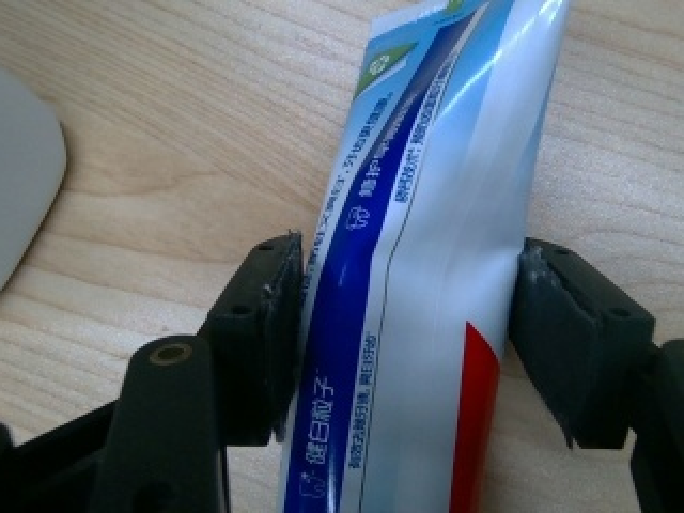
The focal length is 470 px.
depth from camera for the spot at pixel (648, 63)
Reply in plain English.
Answer:
Roughly 111 mm.
The spot at pixel (287, 492) from the spot at pixel (670, 167), distance? Reply in plain English.
Answer:
approx 114 mm
Given the spot at pixel (287, 492) and the spot at pixel (110, 206), return the one farther from the camera. Reply in plain English.
Answer:
Probably the spot at pixel (110, 206).
Is the spot at pixel (308, 84) less than 280 mm out from the lens?
Answer:
yes
From the camera, how far is the spot at pixel (58, 116)? Reply in plain English.
Answer:
It's about 135 mm away.
Camera-to-spot at pixel (670, 167) range? Reply in plain English.
Answer:
About 109 mm from the camera.
